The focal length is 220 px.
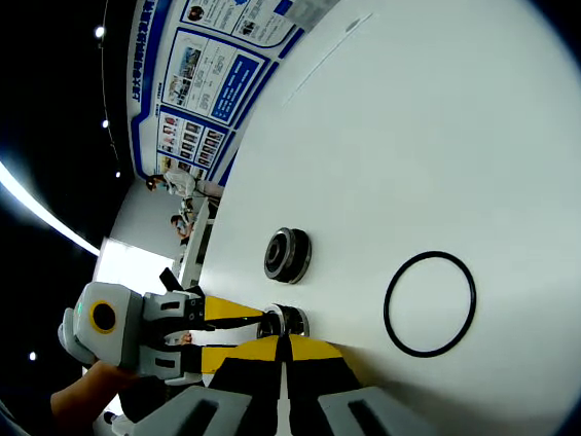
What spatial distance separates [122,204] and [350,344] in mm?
4811

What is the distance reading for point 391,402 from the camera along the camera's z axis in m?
0.044

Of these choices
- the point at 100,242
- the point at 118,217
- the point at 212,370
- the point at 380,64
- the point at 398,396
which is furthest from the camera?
the point at 118,217

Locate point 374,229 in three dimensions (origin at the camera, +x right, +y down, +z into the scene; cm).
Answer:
(4.6, 0.6, 11.2)

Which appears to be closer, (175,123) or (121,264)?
(175,123)

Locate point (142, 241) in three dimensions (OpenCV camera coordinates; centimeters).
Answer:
(-282.1, 39.2, 345.3)

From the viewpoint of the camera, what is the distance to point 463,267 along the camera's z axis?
0.061 m

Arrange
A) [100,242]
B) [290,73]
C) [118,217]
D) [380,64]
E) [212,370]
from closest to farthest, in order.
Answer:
[212,370] < [380,64] < [290,73] < [100,242] < [118,217]

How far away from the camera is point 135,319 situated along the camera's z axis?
146mm

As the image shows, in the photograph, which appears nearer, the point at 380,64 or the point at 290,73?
the point at 380,64

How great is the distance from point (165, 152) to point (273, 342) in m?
3.802

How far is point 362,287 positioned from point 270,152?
31.9 cm

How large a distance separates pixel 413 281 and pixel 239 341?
0.685 feet

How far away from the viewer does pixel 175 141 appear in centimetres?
284.6

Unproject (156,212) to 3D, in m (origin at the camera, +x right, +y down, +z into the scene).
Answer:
(-2.636, -0.156, 3.737)

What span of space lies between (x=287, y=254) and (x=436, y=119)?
0.130 meters

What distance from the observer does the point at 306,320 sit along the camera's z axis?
0.432 ft

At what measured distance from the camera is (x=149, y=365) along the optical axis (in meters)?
0.124

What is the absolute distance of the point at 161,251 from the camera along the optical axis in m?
3.581

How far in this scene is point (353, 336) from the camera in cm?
9.6

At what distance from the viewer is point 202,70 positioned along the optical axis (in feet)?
5.980

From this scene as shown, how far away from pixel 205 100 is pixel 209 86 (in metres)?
0.215

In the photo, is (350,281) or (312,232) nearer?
(350,281)
